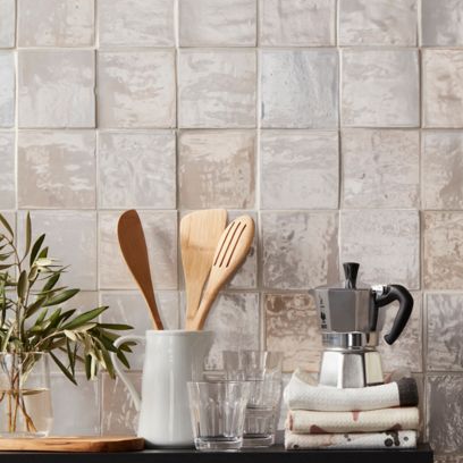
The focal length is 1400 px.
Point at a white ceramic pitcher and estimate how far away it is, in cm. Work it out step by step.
Position in the image: (167, 384)
Edge pixels: (159, 447), (175, 330)
Apparent size = sqrt((175 - 159)^2 + (447 - 330)^2) = 118 px
Physical size: about 14.6 cm
Distance = focal length * physical size / apparent size = 1400 * 14.6 / 118 = 173.2 cm
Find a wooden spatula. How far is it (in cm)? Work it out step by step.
Position in the image: (199, 252)
Edge pixels: (186, 327), (205, 210)
Apparent size = sqrt((205 - 186)^2 + (327 - 210)^2) = 119 px
Physical size: about 15.4 cm
Distance = focal length * physical size / apparent size = 1400 * 15.4 / 119 = 181.2 cm
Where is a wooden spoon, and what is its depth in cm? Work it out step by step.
Position in the image: (137, 259)
Edge pixels: (125, 211), (159, 329)
Apparent size = sqrt((159 - 125)^2 + (329 - 211)^2) = 123 px
Physical size: about 15.7 cm
Distance = focal length * physical size / apparent size = 1400 * 15.7 / 123 = 178.7 cm
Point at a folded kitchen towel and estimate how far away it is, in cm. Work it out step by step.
Position in the image: (348, 396)
Edge pixels: (284, 394), (417, 395)
Apparent size = sqrt((417 - 284)^2 + (395 - 394)^2) = 133 px
Physical size: about 15.8 cm
Distance = focal length * physical size / apparent size = 1400 * 15.8 / 133 = 166.3 cm
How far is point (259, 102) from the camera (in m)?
1.854
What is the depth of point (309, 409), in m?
1.671
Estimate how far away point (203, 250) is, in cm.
181.9
